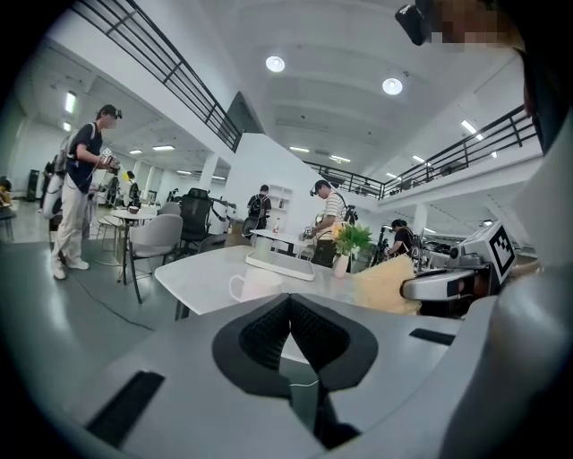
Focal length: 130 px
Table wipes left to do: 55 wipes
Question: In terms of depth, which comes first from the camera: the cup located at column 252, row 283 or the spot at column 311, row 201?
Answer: the cup located at column 252, row 283

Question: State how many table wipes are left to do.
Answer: 55 wipes

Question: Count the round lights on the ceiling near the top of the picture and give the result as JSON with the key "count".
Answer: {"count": 2}

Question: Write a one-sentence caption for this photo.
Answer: A fisheye view from a gripper shows a white table in a large hall where several people are working.

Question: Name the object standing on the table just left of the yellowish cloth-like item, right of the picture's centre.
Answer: A green potted plant

